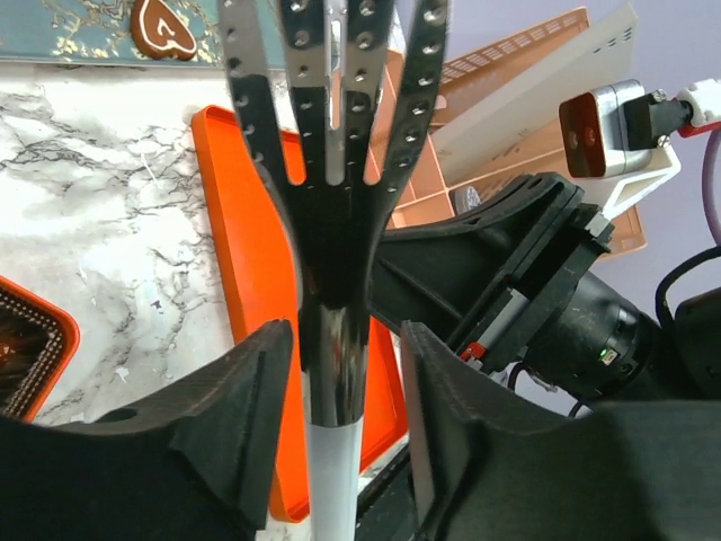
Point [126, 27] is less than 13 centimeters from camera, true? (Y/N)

N.

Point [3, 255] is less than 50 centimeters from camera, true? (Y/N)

Y.

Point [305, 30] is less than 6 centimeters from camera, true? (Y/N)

N.

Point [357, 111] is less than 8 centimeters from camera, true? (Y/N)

N.

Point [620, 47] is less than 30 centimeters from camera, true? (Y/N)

N.

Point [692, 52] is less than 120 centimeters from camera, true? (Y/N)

Y.

